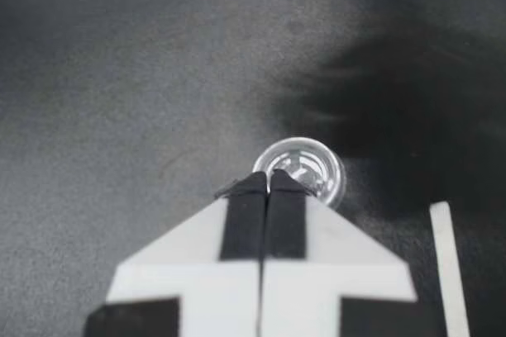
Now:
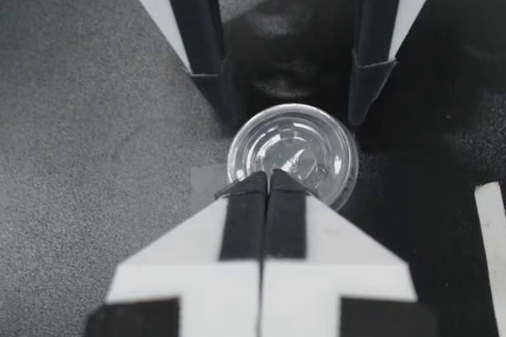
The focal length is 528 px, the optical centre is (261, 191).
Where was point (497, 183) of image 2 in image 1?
[446, 202]
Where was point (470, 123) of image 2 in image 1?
[429, 159]
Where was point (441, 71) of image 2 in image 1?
[409, 121]
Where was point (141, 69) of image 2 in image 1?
[184, 110]
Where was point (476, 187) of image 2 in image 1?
[431, 204]
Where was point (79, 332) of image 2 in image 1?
hidden
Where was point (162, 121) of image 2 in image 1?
[199, 149]
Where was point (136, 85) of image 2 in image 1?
[180, 122]
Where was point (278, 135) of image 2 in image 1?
[288, 160]
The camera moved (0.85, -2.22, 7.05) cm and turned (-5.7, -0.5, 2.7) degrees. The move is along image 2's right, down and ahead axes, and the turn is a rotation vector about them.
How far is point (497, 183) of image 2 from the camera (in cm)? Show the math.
In image 1: (446, 202)
Lens distortion: small
Without the rotation = (446, 202) rotated by (5.7, 0.5, -2.7) degrees = (451, 140)
Shift in x = 451 - 497 = -46 px
Pixels from centre = 451 - 261 = 190 px
Depth = (focal length · move right - pixels from centre · move ahead) / shift = (528 · 0.85 - 190 · 7.05) / (-46) = (448.8 - 1339.5) / (-46) = -890.7 / (-46) = 19.4 cm
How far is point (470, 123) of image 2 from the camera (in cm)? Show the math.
In image 1: (429, 159)
Lens distortion: small
Without the rotation = (429, 159) rotated by (5.7, 0.5, -2.7) degrees = (433, 97)
Shift in x = 433 - 470 = -37 px
Pixels from centre = 433 - 261 = 172 px
Depth = (focal length · move right - pixels from centre · move ahead) / shift = (528 · 0.85 - 172 · 7.05) / (-37) = (448.8 - 1212.6) / (-37) = -763.8 / (-37) = 20.6 cm
